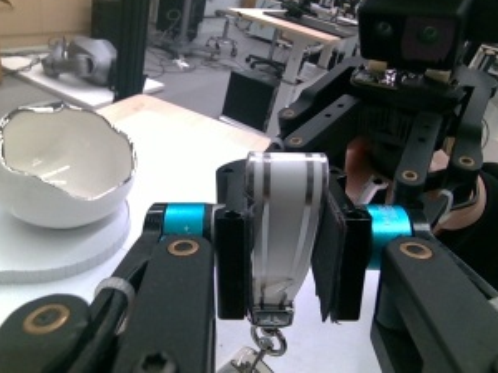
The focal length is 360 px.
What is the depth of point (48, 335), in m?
0.051
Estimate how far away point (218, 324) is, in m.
0.323
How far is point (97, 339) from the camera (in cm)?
5.5
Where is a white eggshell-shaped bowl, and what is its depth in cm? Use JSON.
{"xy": [60, 174], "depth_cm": 38.6}
